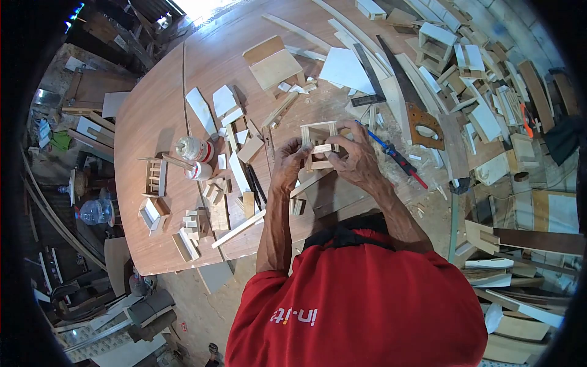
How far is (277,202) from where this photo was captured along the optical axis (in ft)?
1.29

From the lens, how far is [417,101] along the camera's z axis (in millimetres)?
459

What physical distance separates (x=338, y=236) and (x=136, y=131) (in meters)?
1.20

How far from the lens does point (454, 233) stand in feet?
3.79

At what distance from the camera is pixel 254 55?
0.46 meters

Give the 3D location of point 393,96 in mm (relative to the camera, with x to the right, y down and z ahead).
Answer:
(286, -296, 496)

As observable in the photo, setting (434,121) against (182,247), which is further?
(182,247)

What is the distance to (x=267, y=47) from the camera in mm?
454

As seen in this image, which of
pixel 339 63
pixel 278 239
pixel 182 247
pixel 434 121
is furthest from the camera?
pixel 182 247

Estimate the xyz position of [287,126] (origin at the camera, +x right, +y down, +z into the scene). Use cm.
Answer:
(-5.2, -19.9, 57.0)

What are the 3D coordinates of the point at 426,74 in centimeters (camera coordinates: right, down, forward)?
(44.4, -41.6, 47.5)

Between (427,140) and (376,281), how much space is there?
432mm

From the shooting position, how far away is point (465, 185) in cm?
110.9

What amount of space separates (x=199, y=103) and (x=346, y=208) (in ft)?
2.28

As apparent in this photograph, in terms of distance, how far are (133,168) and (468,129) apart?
1599mm

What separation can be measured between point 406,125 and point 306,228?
17.68 inches

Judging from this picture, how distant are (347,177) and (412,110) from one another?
33.3 centimetres

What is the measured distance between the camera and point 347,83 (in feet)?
1.73

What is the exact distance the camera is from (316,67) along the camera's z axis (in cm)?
55.4

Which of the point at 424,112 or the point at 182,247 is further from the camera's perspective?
the point at 182,247

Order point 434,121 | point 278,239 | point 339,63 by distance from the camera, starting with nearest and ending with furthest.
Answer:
point 278,239
point 434,121
point 339,63

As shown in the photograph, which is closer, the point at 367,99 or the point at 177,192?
the point at 367,99

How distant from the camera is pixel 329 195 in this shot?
0.53m
